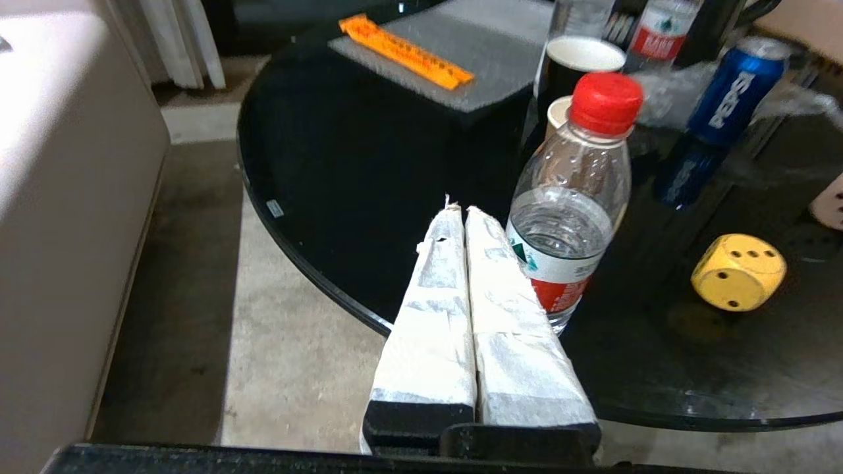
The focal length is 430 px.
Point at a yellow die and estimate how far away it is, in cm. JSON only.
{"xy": [738, 271], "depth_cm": 34.8}
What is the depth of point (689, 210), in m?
0.469
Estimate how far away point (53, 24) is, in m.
0.696
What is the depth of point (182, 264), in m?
0.928
